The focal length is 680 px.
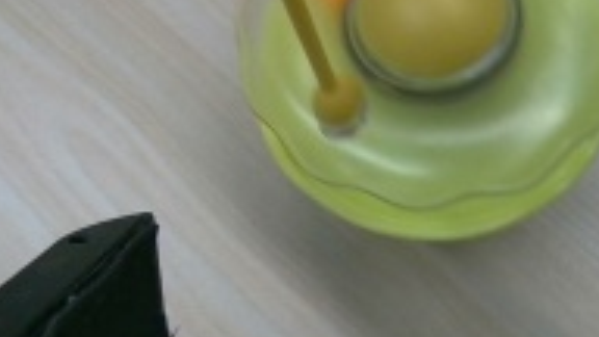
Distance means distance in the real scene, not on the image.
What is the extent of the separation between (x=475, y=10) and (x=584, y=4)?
23 mm

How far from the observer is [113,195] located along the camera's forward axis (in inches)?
8.14

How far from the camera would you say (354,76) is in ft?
0.451

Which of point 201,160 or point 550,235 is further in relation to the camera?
point 201,160

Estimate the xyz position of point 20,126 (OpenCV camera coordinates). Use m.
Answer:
(-0.082, -0.012, 0.216)

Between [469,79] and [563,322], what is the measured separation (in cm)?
8.2

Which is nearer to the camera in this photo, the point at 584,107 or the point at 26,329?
the point at 26,329

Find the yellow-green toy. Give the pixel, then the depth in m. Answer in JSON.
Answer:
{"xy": [441, 63], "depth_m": 0.135}

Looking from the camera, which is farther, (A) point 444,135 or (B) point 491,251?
(B) point 491,251

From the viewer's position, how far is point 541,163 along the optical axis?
0.133m

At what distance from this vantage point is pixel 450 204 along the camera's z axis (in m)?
0.137

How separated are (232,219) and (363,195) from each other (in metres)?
0.069

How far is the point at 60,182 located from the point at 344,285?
0.090 m

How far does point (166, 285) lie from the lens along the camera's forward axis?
0.198 m

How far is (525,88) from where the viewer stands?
132 mm

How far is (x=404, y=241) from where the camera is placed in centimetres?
18.8

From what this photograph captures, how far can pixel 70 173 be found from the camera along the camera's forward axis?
0.691 ft

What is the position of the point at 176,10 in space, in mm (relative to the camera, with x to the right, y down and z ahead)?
(-36, -47, 214)
